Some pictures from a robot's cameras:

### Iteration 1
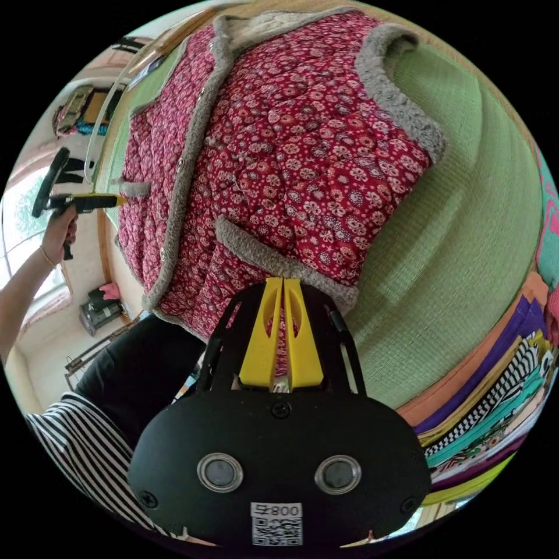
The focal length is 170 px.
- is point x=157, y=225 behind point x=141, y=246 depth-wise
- no
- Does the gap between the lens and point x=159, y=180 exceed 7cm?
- yes

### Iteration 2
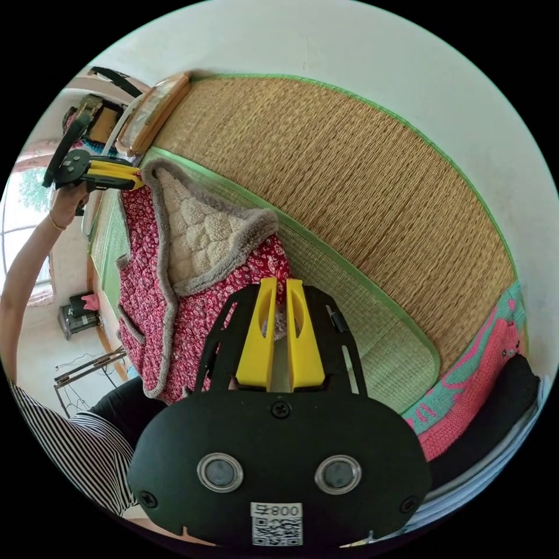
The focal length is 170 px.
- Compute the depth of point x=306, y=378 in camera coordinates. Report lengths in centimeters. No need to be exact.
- about 6cm
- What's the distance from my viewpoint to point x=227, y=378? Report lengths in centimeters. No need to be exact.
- about 6cm
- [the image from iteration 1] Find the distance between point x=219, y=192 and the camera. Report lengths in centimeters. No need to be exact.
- about 12cm
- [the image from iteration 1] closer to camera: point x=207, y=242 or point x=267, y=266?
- point x=267, y=266

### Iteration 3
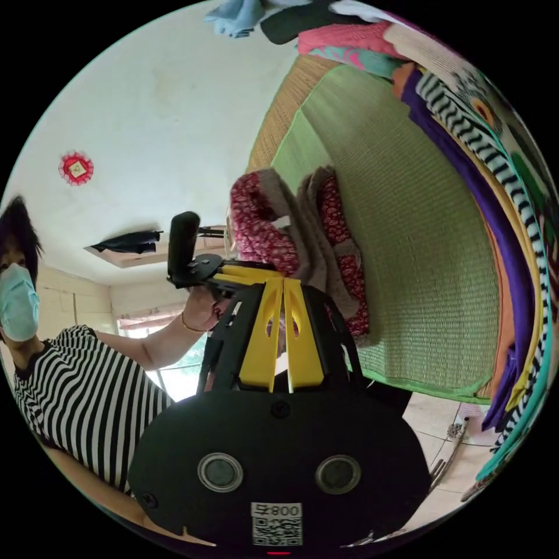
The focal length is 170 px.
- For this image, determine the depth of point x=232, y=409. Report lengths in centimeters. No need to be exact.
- about 4cm
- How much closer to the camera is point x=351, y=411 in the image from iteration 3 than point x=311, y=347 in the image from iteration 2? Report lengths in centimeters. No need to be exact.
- 3cm
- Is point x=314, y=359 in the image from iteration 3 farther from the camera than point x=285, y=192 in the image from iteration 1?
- no
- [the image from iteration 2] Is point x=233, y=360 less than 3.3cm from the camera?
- no
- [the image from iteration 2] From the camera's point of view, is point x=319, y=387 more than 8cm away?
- no
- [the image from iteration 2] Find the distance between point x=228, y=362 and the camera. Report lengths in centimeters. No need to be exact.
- about 6cm
